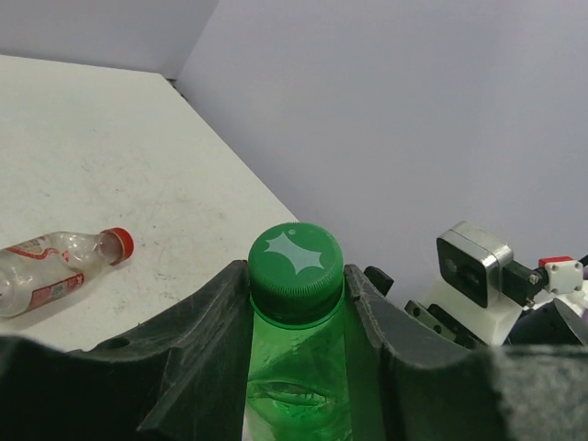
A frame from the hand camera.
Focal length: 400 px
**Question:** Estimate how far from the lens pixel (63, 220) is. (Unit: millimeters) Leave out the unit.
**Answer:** 477

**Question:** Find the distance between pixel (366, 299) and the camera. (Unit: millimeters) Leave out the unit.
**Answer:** 102

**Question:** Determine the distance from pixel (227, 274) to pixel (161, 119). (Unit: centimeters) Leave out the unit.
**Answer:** 70

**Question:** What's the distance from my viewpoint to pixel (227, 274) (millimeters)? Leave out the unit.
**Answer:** 126

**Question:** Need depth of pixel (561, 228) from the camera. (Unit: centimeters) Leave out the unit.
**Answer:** 66

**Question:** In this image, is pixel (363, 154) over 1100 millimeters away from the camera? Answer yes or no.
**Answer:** no

